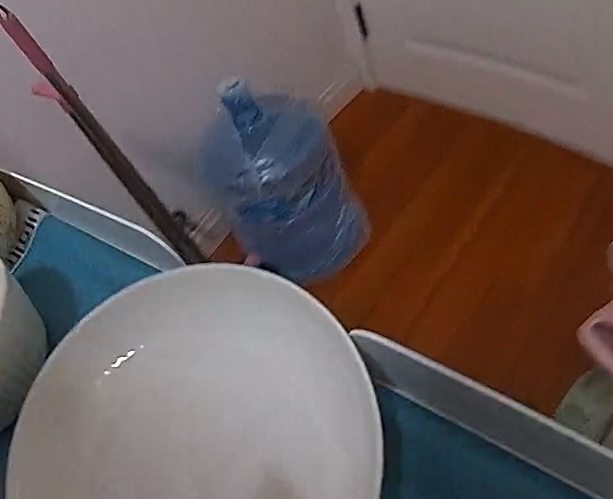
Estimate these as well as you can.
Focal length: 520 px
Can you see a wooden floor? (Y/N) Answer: Y
